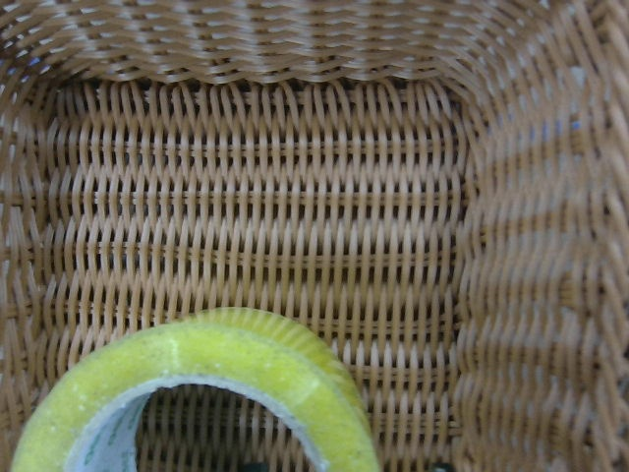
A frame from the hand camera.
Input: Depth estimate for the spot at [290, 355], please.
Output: 13.6 cm
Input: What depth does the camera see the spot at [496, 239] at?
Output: 16.6 cm
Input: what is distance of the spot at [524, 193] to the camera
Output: 15.6 cm
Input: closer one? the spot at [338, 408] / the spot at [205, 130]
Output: the spot at [338, 408]
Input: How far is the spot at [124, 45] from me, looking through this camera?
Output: 17.4 cm
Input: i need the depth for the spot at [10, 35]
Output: 16.7 cm
